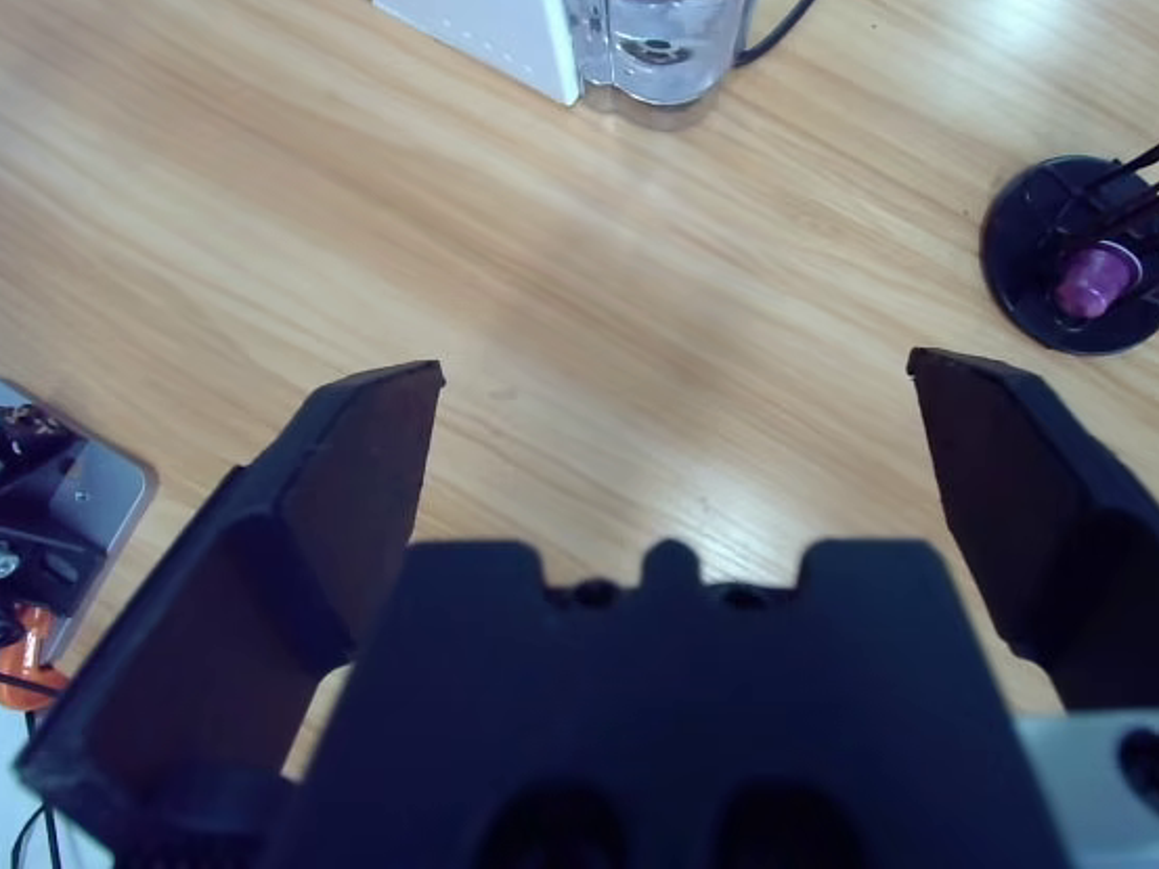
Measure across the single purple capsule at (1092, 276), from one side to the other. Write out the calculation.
Physical span ≈ 2.9 cm
Edge pixels: (1075, 256), (1114, 302)
Apparent span = √((1114 - 1075)² + (302 - 256)²) = 60 px
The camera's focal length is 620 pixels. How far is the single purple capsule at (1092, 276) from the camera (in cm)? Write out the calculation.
Depth = focal length × physical span / apparent span = 620 × 2.9 / 60 = 30.0 cm
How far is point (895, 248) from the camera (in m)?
0.339
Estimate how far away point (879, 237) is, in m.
0.339
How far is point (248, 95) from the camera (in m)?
0.332
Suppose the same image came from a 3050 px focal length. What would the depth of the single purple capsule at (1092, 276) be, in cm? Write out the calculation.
Depth = focal length × physical span / apparent span = 3050 × 2.9 / 60 = 147.4 cm
